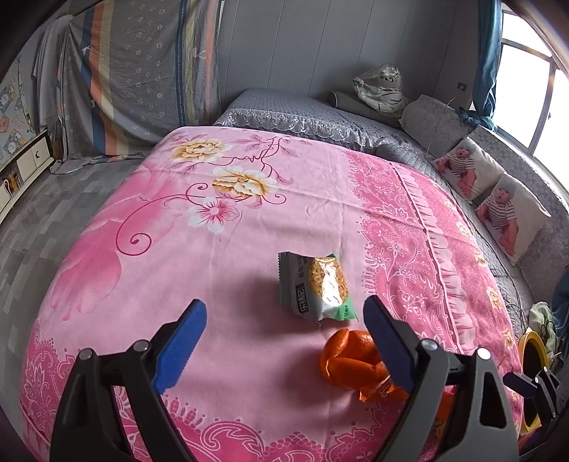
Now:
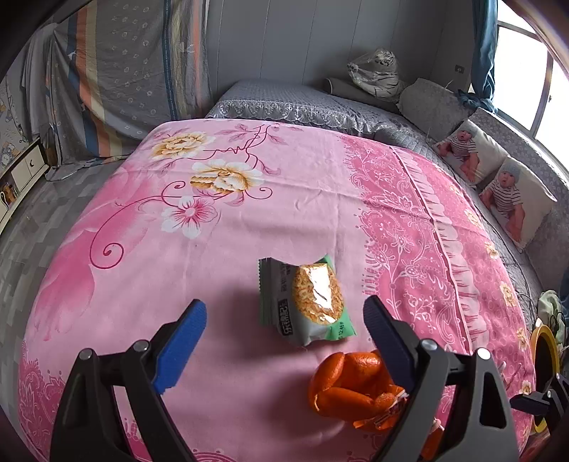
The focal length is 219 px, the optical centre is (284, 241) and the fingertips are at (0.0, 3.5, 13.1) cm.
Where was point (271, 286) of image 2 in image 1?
[289, 274]
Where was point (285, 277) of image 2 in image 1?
[302, 266]
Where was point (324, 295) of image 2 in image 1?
[332, 283]
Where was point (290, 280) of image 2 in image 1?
[306, 268]
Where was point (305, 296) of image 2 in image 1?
[319, 281]
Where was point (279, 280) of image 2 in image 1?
[296, 268]
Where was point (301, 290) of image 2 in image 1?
[316, 276]
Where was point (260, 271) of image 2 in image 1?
[279, 262]
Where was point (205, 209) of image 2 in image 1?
[227, 209]
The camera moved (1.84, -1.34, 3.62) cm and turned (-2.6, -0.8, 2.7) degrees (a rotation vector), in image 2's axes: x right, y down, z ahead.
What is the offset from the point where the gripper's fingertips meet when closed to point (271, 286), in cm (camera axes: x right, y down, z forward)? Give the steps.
In image 1: (289, 274)
Lens distortion: small
Corrected for the turn = (289, 274) rotated by (2.6, 0.8, -2.7) degrees = (293, 264)
Parallax in x = 293 - 271 = 22 px
Pixels from centre = 293 - 284 = 9 px
Depth = (focal length × move right - pixels from centre × move ahead) / parallax = (219 × 1.84 - 9 × 3.62) / 22 = (402.96 - 32.58) / 22 = 370.38 / 22 = 16.8 cm
Right of the camera = (x - centre x) × depth / focal length = (271 - 284) × 16.8 / 219 = -1.0 cm
Down from the camera = (y - centre y) × depth / focal length = (286 - 241) × 16.8 / 219 = 3.5 cm
Offset = (right, down, depth) - fingertips = (-1.0, 3.5, 16.8) - (0.0, 3.5, 13.1) = (-1.0, 0.0, 3.7) cm
If I closed now, would that point be between the fingertips? no
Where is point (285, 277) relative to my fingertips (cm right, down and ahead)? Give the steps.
In image 1: (302, 266)
Lens distortion: small
Corrected for the turn = (302, 266) rotated by (2.6, 0.8, -2.7) degrees = (306, 255)
Parallax in y = 255 - 277 = -22 px
Pixels from centre = 255 - 241 = 14 px
Depth = (focal length × move down - pixels from centre × move ahead) / parallax = (219 × (-1.34) - 14 × 3.62) / (-22) = (-293.46 - 50.68) / (-22) = -344.14 / (-22) = 15.6 cm
Right of the camera = (x - centre x) × depth / focal length = (285 - 284) × 15.6 / 219 = 0.1 cm
Down from the camera = (y - centre y) × depth / focal length = (277 - 241) × 15.6 / 219 = 2.6 cm
Offset = (right, down, depth) - fingertips = (0.1, 2.6, 15.6) - (0.0, 3.5, 13.1) = (0.1, -0.9, 2.5) cm
If I closed now, would that point be between the fingertips? no
